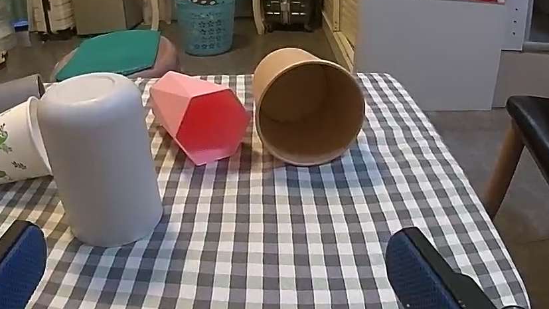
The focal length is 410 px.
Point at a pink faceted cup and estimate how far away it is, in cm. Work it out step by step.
Position in the image: (199, 120)
Edge pixels: (171, 139), (228, 86)
Size in pixels = sqrt((228 - 171)**2 + (139 - 86)**2) = 78 px
Real size ~ 6.1 cm
Distance from the camera = focal length * real size / size in pixels = 410 * 6.1 / 78 = 32.1 cm
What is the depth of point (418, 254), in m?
0.09
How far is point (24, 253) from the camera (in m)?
0.09
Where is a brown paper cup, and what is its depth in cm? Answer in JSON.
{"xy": [309, 107], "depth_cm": 37.8}
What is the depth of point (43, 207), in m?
0.30
